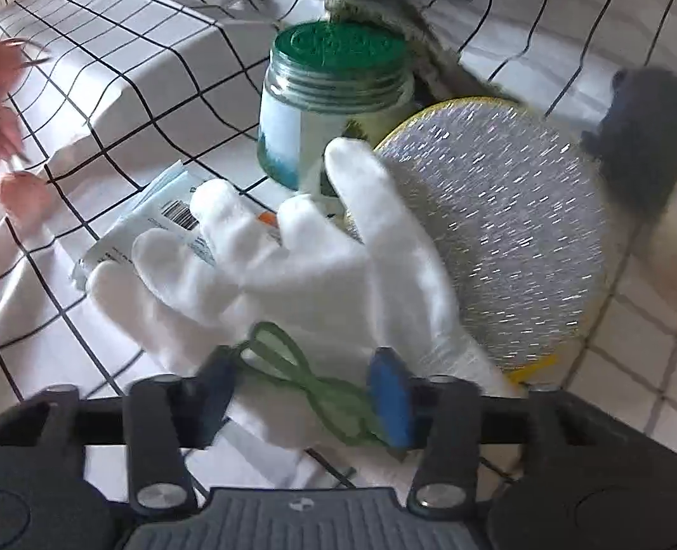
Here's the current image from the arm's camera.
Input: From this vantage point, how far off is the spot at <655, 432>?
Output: 16.8 centimeters.
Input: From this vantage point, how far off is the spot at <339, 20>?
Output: 21.1 centimeters.
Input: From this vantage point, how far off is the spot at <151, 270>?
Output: 16.9 centimeters.
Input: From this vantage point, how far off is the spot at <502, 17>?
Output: 31.9 centimeters.
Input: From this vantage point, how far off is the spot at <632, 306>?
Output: 21.2 centimeters.
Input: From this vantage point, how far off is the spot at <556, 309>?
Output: 16.4 centimeters.
